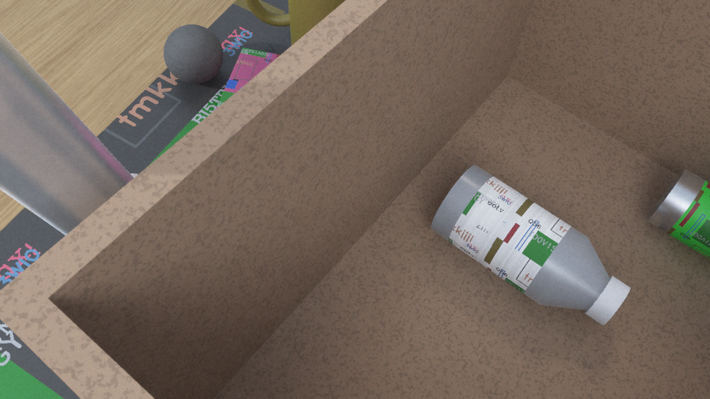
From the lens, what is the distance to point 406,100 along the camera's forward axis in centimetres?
37.3

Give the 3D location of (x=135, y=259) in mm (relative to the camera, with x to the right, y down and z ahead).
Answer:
(-80, 22, 234)

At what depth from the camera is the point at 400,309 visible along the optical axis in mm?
436

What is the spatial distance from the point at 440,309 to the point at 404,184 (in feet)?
0.319

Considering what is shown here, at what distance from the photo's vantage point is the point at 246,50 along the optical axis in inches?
20.36

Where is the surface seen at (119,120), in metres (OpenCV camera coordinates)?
(-0.187, -0.063, 0.513)

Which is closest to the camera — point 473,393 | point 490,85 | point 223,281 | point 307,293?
point 223,281

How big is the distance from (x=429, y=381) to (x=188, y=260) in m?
0.207

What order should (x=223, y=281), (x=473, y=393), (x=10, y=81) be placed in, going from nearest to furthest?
(x=10, y=81), (x=223, y=281), (x=473, y=393)

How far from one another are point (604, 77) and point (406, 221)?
183 mm

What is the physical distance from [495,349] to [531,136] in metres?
0.180

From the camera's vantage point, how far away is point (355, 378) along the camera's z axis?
1.350ft

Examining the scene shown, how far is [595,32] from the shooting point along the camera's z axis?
18.06 inches

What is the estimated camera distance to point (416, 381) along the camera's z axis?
41.2 cm

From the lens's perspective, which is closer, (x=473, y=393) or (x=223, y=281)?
(x=223, y=281)

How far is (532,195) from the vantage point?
0.486 meters

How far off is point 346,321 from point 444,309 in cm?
6.7

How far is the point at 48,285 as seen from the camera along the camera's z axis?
8.16 inches

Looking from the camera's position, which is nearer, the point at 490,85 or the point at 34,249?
the point at 34,249

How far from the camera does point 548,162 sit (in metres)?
0.502

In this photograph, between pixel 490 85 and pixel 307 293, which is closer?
pixel 307 293

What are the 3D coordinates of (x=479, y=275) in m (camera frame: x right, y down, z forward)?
(0.087, 0.053, 0.451)

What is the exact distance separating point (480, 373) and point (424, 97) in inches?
7.09
